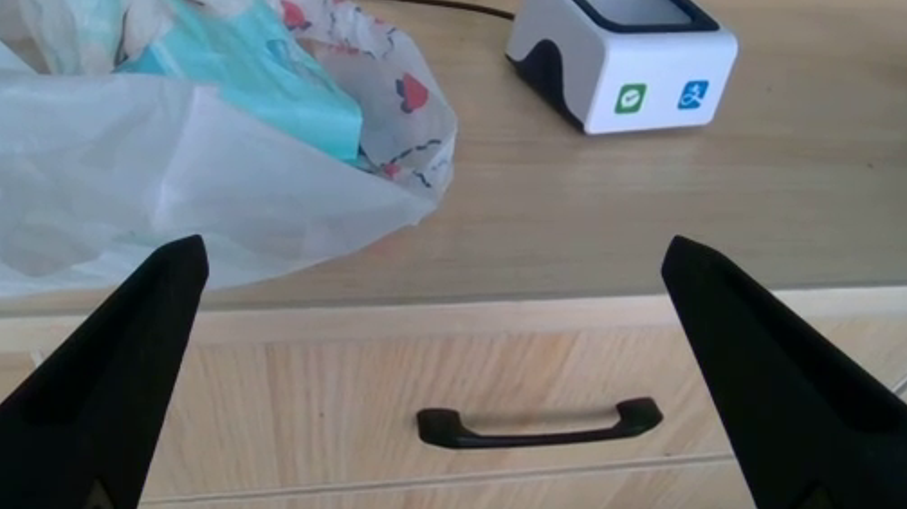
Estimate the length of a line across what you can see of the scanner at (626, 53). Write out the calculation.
Actual size: about 13.3 cm
Edge pixels: (516, 19), (726, 84)
Apparent size = sqrt((726 - 516)^2 + (84 - 19)^2) = 220 px
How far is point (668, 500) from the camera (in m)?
0.41
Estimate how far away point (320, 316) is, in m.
0.24
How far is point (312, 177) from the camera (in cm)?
18.5
